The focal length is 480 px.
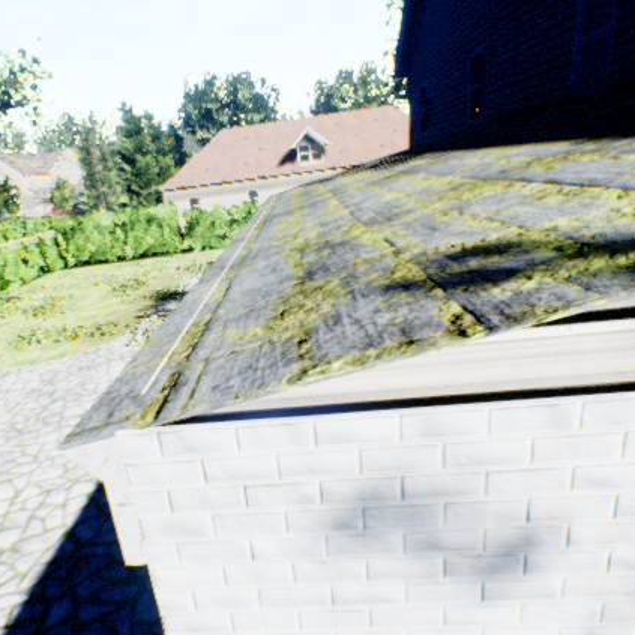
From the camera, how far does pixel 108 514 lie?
596cm

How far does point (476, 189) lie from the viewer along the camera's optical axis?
277cm

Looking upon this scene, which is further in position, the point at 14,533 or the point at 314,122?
the point at 314,122

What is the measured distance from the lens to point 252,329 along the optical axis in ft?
4.99

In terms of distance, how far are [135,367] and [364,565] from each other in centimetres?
90

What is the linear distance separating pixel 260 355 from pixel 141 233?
89.0 ft

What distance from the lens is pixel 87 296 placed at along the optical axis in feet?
62.1

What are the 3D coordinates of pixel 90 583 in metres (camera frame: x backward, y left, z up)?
(-4.89, 2.49, -2.92)

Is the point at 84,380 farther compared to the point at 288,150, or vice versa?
the point at 288,150

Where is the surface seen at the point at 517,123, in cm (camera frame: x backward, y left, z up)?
(-690, -260, 256)

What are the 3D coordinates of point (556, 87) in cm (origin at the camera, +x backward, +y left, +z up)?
(-898, -401, 391)

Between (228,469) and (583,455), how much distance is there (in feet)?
2.58

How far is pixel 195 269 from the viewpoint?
73.2ft

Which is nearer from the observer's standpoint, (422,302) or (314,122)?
(422,302)

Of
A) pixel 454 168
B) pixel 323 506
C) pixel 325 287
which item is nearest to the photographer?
pixel 323 506

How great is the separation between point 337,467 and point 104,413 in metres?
0.62

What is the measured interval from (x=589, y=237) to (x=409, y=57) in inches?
788

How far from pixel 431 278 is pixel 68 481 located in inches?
280

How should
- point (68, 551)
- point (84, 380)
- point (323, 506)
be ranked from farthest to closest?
1. point (84, 380)
2. point (68, 551)
3. point (323, 506)

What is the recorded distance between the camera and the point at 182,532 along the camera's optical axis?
115 centimetres

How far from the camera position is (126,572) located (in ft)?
16.5

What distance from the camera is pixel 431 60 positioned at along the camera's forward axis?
16093mm

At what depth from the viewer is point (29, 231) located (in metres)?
51.8
